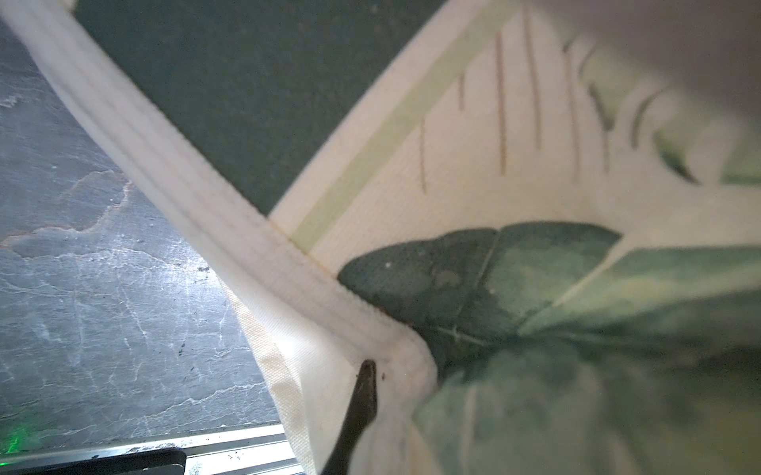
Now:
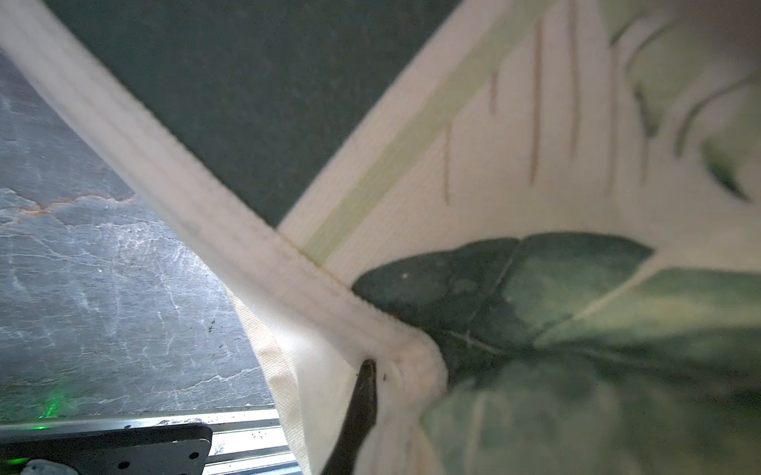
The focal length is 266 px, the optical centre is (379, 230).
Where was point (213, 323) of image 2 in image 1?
[183, 346]
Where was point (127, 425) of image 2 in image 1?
[95, 455]
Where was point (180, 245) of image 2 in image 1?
[146, 270]
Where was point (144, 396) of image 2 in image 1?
[112, 424]
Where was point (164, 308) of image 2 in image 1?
[131, 334]
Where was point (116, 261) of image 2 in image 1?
[78, 290]
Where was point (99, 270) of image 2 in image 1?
[60, 300]
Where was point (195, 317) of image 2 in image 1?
[164, 341]
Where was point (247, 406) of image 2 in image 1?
[223, 427]
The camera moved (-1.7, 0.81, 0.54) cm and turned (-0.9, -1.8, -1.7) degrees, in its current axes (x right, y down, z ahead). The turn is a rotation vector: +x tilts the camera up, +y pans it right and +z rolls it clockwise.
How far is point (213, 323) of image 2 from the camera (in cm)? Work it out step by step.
In image 1: (183, 346)
Lens distortion: small
With the camera's turn undone = (183, 346) rotated by (0.9, 1.8, 1.7) degrees = (194, 333)
Disparity in x = 194 - 213 = -19 px
Pixels from centre = 194 - 379 = -185 px
Depth = (focal length * move right - pixels from centre * move ahead) / disparity = (266 * (-1.7) - (-185) * 0.54) / (-19) = (-452.2 - (-99.9)) / (-19) = -352.3 / (-19) = 18.5 cm
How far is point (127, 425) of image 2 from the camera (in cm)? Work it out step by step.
In image 1: (95, 455)
Lens distortion: small, but non-square pixels can throw off triangulation
Depth by eye: about 18.0 cm
